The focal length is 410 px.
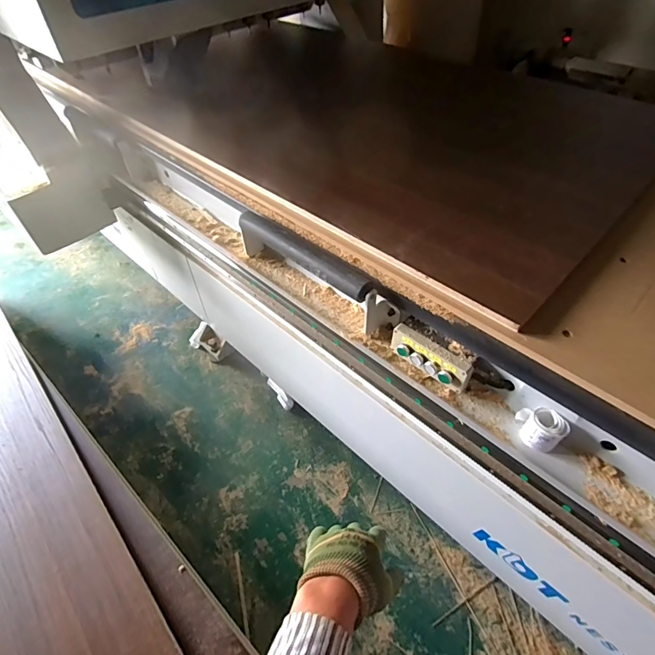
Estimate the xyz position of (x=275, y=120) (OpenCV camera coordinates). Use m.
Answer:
(-0.223, -0.894, 1.782)

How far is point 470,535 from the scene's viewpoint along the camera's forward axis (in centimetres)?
113.8

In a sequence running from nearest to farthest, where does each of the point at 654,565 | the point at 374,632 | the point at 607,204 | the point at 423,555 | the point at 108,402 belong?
the point at 654,565
the point at 607,204
the point at 374,632
the point at 423,555
the point at 108,402

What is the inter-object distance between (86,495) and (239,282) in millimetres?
698

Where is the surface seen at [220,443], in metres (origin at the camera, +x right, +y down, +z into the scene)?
(-0.429, 0.462, 1.653)

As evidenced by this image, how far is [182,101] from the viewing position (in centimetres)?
161.3

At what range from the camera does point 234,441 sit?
1657 mm

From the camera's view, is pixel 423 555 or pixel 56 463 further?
pixel 423 555

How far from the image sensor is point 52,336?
6.858 feet

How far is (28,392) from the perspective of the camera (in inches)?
49.14

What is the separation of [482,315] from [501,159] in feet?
1.764

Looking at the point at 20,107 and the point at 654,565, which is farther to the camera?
the point at 20,107

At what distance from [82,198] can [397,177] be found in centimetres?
128.1

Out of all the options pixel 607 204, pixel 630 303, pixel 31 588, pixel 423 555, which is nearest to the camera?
pixel 630 303

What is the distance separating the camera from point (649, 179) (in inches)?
41.77

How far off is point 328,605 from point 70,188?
69.33 inches

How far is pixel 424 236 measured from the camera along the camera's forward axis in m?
0.936

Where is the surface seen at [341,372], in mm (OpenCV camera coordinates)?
(37, 126, 1156)

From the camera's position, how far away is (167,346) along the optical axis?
2.024 meters

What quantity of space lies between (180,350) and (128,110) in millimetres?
1045

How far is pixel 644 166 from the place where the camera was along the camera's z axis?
106.8cm

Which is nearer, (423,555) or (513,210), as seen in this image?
(513,210)

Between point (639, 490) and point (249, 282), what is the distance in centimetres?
99.0
